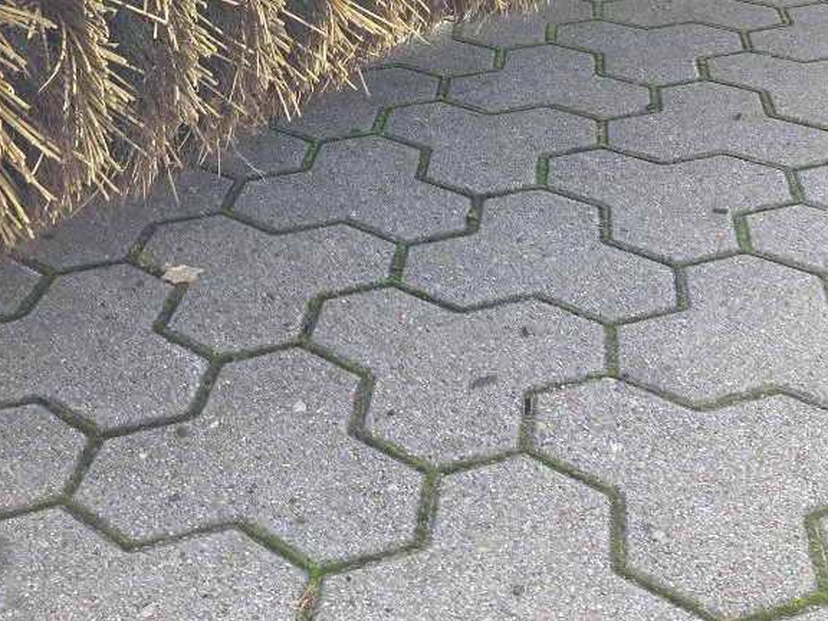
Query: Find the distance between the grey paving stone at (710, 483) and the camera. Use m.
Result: I'd estimate 0.911 metres.
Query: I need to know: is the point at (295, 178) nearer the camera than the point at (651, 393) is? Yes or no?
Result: No.
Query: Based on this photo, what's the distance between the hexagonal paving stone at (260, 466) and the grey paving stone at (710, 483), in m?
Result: Around 0.262 metres, point to point.
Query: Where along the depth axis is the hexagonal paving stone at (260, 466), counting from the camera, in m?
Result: 0.934 metres or so.
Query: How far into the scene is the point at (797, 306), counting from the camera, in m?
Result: Around 1.055 metres.
